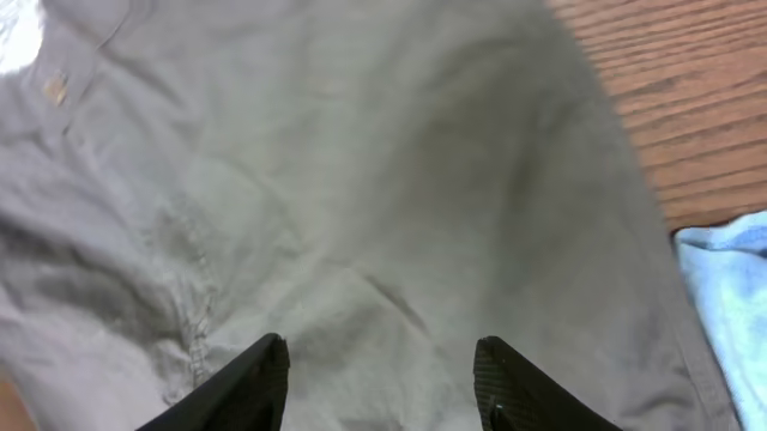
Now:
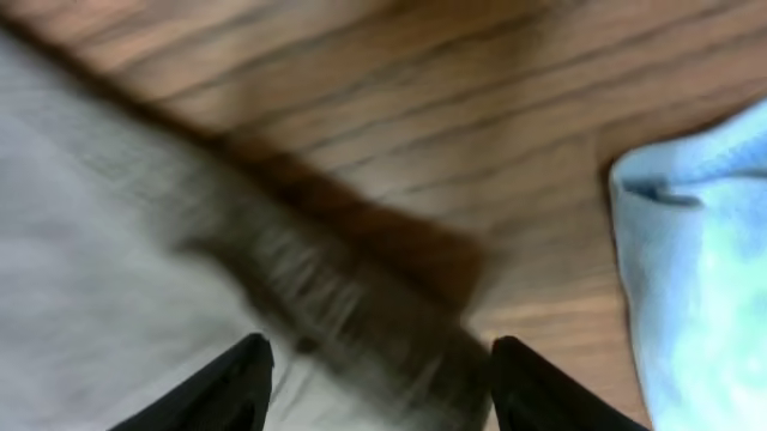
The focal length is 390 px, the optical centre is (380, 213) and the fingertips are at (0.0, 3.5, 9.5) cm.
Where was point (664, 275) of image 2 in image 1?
[706, 292]
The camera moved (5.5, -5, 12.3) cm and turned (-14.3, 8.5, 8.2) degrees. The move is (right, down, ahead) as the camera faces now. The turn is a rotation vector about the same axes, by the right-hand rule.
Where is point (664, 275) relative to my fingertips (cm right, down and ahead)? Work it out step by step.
Match in image 1: (706, 292)
Lens distortion: small
Corrected for the turn = (706, 292) rotated by (14.3, -8.5, -8.2) degrees = (617, 152)
Disparity in y = 152 - 275 = -123 px
Pixels from centre = 152 - 213 = -61 px
Depth = (focal length × move down - pixels from centre × move ahead) / disparity = (390 × (-5) - (-61) × 12.3) / (-123) = (-1950 - (-750.3)) / (-123) = -1199.7 / (-123) = 9.8 cm
Right of the camera = (x - centre x) × depth / focal length = (664 - 380) × 9.8 / 390 = 7.1 cm
Down from the camera = (y - centre y) × depth / focal length = (275 - 213) × 9.8 / 390 = 1.6 cm
Offset = (right, down, depth) - fingertips = (7.1, 1.6, 9.8) - (0.0, 3.5, 9.5) = (7.1, -1.9, 0.3) cm
Between the fingers? no
